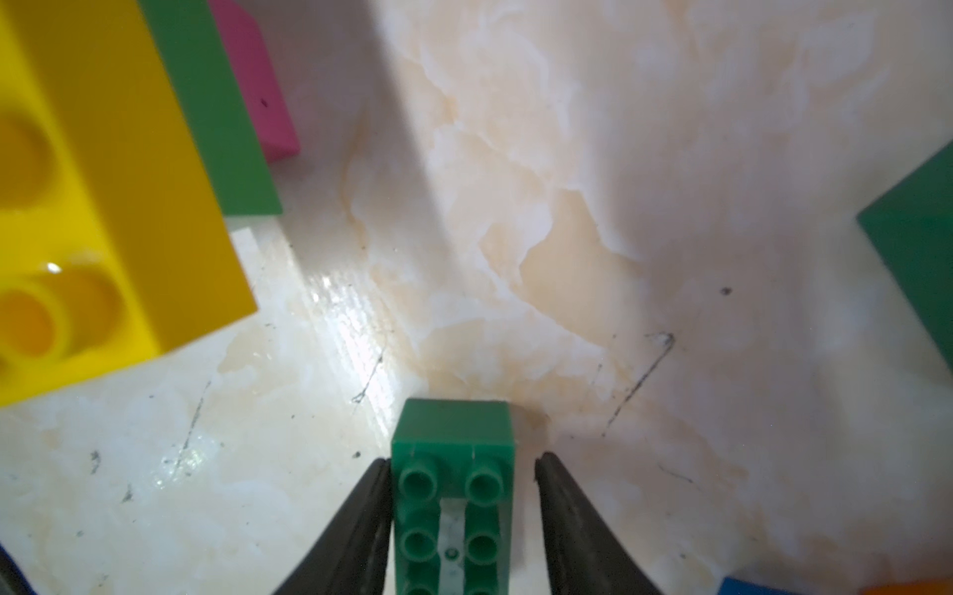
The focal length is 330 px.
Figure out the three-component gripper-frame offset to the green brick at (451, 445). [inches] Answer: left: 0.2 in, up: 0.7 in, back: 0.2 in
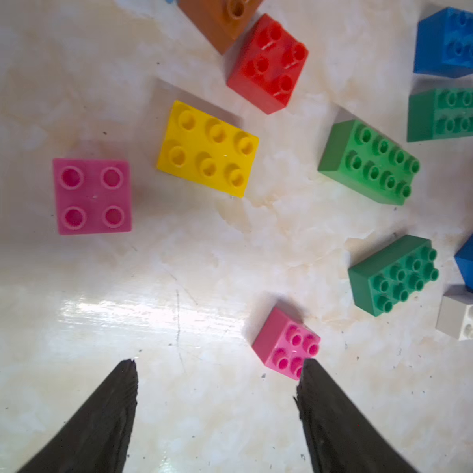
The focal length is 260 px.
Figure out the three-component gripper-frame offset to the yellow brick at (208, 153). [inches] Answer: left: 0.1 in, up: 2.4 in, forward: 2.7 in
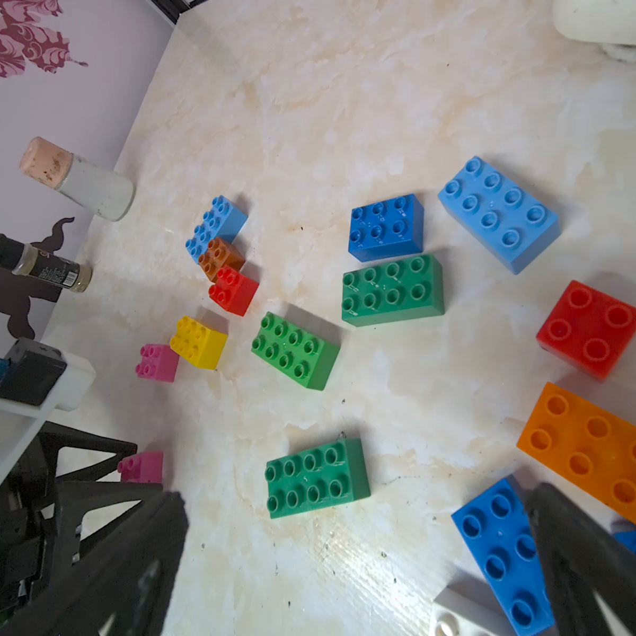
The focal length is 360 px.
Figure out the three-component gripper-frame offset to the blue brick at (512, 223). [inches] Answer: right: 3.3 in, up: 1.5 in, forward: 5.4 in
